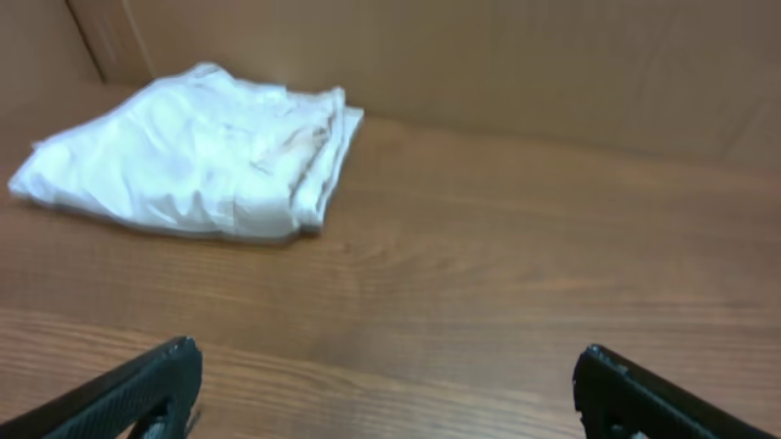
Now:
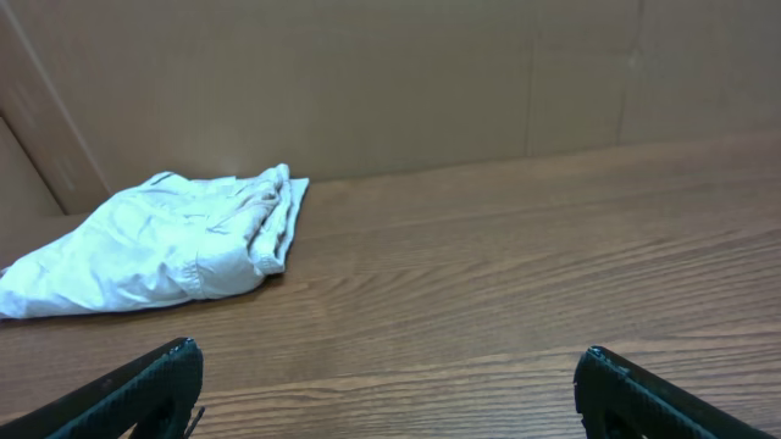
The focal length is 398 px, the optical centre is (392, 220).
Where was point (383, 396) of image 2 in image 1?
[403, 408]
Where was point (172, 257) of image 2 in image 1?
[209, 187]
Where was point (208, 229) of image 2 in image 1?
[251, 163]
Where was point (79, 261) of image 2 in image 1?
[112, 159]
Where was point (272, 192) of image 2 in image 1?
[324, 124]
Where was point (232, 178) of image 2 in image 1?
[282, 89]
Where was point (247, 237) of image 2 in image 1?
[291, 184]
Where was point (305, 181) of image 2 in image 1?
[360, 112]
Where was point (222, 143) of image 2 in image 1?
[279, 47]
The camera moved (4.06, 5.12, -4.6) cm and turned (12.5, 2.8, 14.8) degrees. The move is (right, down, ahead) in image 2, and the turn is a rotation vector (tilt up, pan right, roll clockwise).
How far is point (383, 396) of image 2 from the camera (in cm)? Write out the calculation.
Match in image 1: (403, 408)
Lens distortion: small
With the camera's turn undone = (403, 408) rotated by (-12.5, -2.8, -14.8) degrees = (450, 518)
Shift in y = 518 - 396 = 122 px
Pixels from centre = 518 - 220 = 298 px
Depth = (focal length * move down - pixels from centre * move ahead) / shift = (398 * 5.12 - 298 * (-4.6)) / 122 = (2037.76 - (-1370.8)) / 122 = 3408.56 / 122 = 27.9 cm
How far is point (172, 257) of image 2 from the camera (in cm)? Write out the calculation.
Match in image 1: (209, 187)
Lens distortion: small
With the camera's turn undone = (209, 187) rotated by (-12.5, -2.8, -14.8) degrees = (190, 326)
Shift in y = 326 - 257 = 69 px
Pixels from centre = 326 - 220 = 106 px
Depth = (focal length * move down - pixels from centre * move ahead) / shift = (398 * 5.12 - 106 * (-4.6)) / 69 = (2037.76 - (-487.6)) / 69 = 2525.36 / 69 = 36.6 cm
